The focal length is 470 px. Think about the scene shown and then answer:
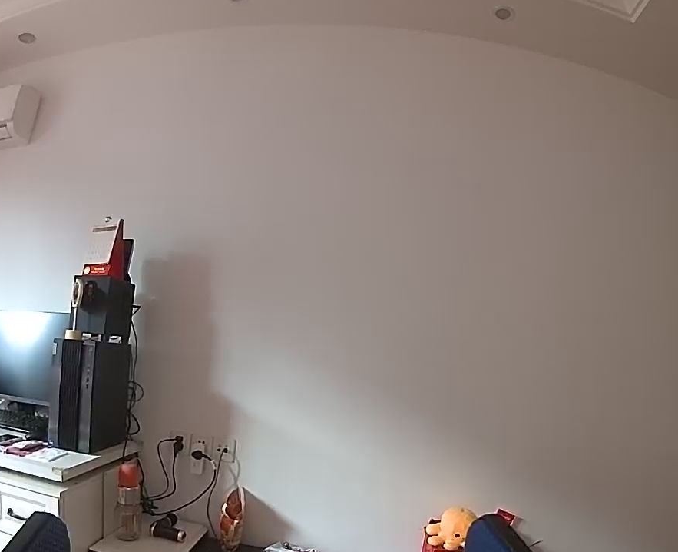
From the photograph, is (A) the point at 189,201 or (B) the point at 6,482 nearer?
(B) the point at 6,482

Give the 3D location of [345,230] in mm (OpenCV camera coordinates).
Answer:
(27, -168, 1732)

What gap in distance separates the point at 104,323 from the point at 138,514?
2.090ft

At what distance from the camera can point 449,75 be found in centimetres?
187.7

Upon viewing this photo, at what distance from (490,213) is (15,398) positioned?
1938mm

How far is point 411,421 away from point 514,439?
40.0 centimetres

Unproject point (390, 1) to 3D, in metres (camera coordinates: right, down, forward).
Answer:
(0.254, -1.157, 1.734)

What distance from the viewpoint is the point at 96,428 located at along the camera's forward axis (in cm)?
130.0

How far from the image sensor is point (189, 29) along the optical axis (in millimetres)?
1949

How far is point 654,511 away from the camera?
1483mm

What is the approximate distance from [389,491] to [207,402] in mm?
726

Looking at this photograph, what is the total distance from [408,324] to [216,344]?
27.14 inches

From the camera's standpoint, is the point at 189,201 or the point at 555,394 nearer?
the point at 555,394

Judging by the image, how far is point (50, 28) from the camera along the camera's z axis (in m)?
1.756

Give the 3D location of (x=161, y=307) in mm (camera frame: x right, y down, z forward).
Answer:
(-655, 102, 1676)

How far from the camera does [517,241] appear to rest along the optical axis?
5.657 feet

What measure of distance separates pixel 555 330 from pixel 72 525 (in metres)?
1.767

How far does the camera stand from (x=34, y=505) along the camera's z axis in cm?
100.9

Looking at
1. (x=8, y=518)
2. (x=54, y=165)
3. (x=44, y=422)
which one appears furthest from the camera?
(x=54, y=165)

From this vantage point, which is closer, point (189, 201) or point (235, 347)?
point (235, 347)

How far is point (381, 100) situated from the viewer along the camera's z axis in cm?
185.1

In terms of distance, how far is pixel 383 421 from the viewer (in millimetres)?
1581

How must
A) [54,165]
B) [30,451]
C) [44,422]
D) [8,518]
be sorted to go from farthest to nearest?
[54,165], [44,422], [30,451], [8,518]
